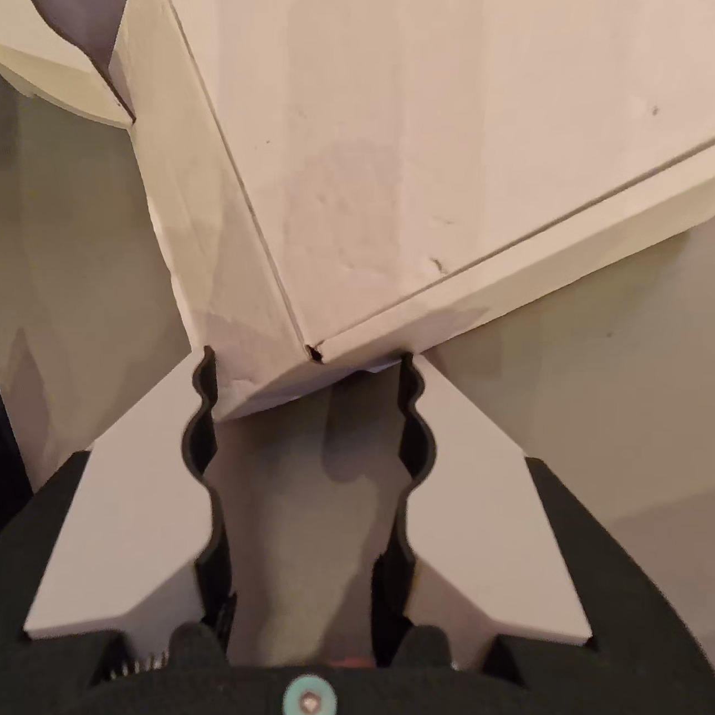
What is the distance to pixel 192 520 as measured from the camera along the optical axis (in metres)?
0.071

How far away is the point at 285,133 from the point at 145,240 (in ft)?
0.367

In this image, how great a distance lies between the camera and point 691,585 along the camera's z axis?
0.442ft

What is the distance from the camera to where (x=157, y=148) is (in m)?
0.163

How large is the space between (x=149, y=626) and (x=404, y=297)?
0.288ft

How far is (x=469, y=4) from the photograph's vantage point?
0.117 meters

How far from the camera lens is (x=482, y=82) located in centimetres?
11.4

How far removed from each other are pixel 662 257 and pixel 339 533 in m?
0.138

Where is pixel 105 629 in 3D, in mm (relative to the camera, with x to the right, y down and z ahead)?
(-35, 37, 54)

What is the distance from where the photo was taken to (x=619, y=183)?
103mm

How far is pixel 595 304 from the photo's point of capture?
153mm

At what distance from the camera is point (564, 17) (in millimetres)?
110

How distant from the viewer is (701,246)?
147 mm

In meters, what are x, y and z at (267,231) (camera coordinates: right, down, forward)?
(-0.027, -0.036, 0.131)

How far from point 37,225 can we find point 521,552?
0.275 m

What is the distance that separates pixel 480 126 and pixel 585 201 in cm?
3.0

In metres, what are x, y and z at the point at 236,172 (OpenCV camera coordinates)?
(-0.038, -0.055, 0.136)
